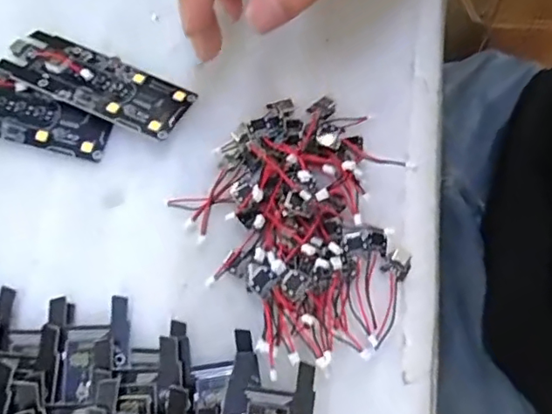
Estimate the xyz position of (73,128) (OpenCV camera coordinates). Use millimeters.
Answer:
(-105, -41, 297)

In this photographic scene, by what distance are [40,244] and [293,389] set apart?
141mm

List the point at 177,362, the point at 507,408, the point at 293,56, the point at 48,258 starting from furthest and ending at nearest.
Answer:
1. the point at 507,408
2. the point at 293,56
3. the point at 48,258
4. the point at 177,362

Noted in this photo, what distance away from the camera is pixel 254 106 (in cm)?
30.0

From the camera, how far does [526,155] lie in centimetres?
44.5

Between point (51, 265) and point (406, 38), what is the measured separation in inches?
8.60

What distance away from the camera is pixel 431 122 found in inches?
11.66

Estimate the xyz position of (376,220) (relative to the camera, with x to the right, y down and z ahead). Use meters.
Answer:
(0.050, 0.007, 0.282)

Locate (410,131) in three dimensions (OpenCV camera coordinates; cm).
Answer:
(6.8, -3.8, 29.2)

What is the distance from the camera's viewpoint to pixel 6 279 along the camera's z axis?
27.1 cm

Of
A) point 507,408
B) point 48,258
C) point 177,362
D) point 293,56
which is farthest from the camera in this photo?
point 507,408

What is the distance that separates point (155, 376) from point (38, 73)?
0.171 metres

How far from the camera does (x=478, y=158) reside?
0.487 m

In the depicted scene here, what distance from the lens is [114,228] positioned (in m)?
0.282

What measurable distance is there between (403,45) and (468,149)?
212 millimetres

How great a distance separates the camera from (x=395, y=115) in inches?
11.65

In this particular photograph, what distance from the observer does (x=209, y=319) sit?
0.882 feet

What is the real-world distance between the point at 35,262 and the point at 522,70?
1.424 feet

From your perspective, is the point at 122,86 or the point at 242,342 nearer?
the point at 242,342

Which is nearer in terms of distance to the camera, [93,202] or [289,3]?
[289,3]

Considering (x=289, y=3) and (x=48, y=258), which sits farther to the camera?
(x=48, y=258)

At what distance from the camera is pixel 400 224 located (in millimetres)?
282

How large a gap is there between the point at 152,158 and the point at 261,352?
0.111 metres
